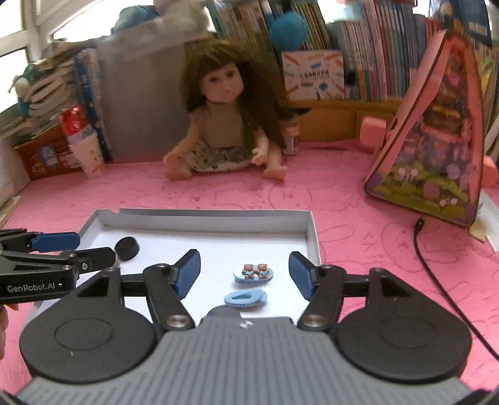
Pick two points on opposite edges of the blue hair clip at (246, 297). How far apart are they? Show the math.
True size ≈ 3.9 cm
Edges: (224, 301), (267, 295)
Apparent size = √((267 − 224)² + (301 − 295)²) = 43 px
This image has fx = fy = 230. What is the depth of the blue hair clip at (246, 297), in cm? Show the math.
Depth = focal length × true size / apparent size = 230 × 3.9 / 43 = 20.9 cm
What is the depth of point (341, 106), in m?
0.396
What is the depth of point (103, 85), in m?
0.421
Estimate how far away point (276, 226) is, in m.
0.262
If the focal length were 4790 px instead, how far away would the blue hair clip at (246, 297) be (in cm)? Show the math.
Depth = focal length × true size / apparent size = 4790 × 3.9 / 43 = 434.4 cm
